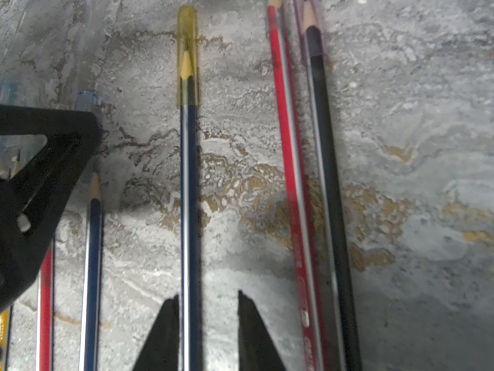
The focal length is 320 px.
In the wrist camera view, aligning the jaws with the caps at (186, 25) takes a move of 0.01 m left and 0.06 m up.
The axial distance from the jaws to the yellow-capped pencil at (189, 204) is 0.05 m.
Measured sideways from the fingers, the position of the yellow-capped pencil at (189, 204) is 0.01 m left.
